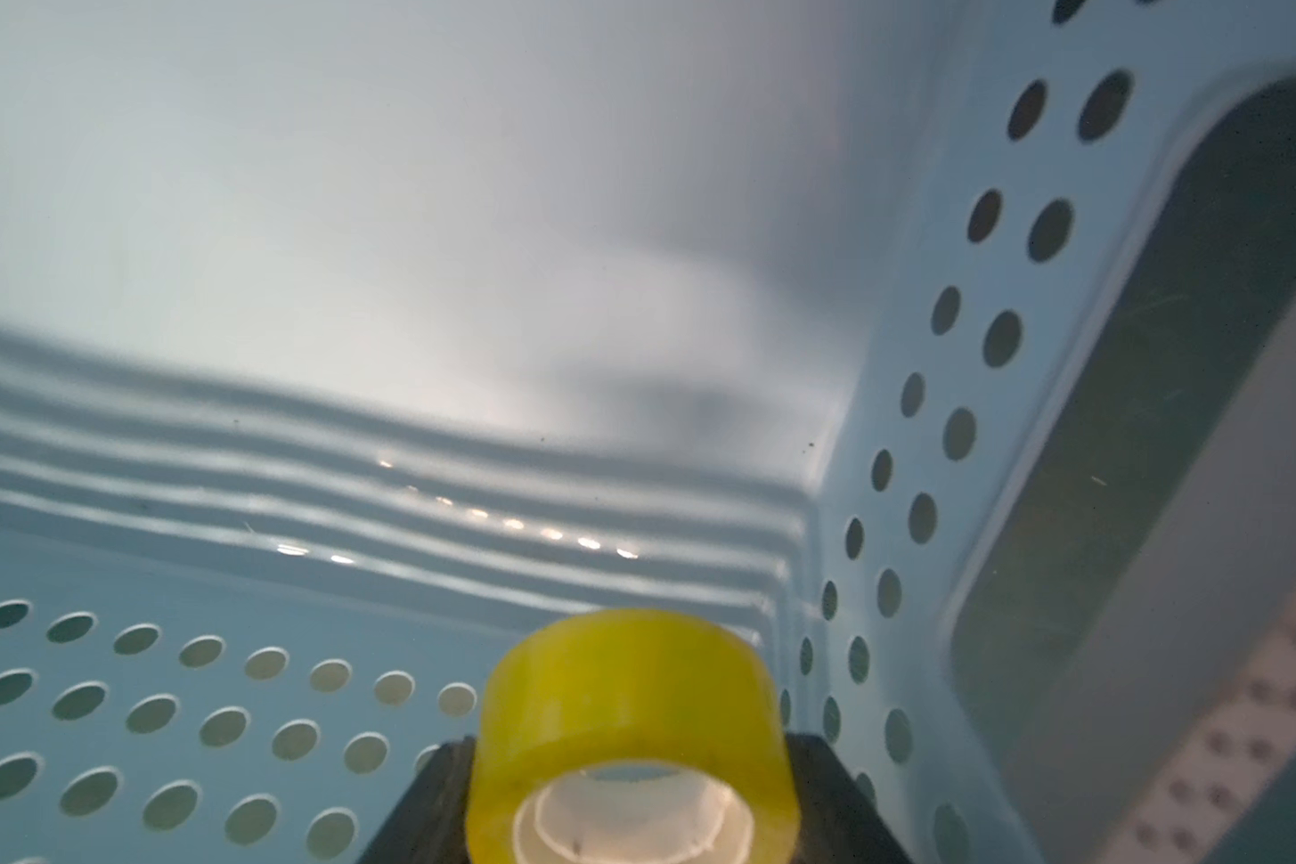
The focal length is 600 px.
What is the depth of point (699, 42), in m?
0.105
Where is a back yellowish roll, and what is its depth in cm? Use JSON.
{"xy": [651, 840], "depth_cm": 9.2}
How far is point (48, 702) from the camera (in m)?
0.136
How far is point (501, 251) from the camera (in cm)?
12.0
